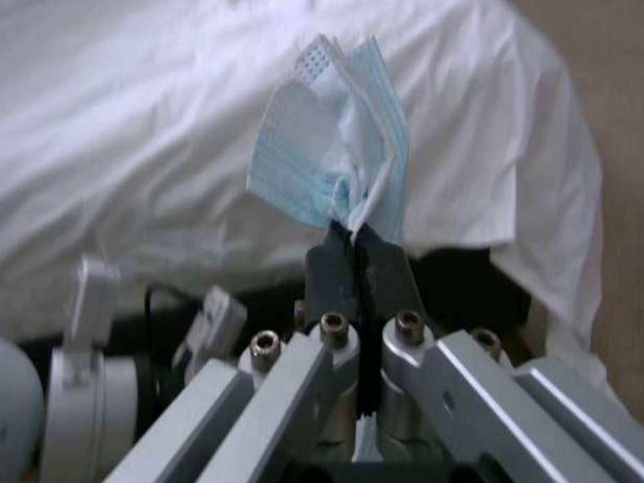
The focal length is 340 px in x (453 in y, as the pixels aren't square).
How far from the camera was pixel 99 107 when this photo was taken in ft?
1.322

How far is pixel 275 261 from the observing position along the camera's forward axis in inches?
16.38

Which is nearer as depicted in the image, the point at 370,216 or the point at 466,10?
the point at 370,216

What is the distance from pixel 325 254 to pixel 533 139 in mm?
313

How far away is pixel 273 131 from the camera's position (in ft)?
0.447

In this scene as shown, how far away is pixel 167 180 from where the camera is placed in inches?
14.49

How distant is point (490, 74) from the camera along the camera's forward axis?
1.067 ft

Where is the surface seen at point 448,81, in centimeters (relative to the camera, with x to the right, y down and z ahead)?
(12.0, -11.4, 32.7)

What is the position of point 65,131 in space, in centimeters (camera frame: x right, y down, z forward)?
(-30.2, -9.7, 39.8)

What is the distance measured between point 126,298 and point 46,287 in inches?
3.34

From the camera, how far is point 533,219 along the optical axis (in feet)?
1.170

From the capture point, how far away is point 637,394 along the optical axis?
61.3cm

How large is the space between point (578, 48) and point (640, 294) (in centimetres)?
105.7

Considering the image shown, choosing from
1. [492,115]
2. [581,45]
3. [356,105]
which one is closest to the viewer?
[356,105]

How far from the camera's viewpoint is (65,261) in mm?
392

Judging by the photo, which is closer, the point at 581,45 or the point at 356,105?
the point at 356,105

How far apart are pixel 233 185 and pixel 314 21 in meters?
0.160
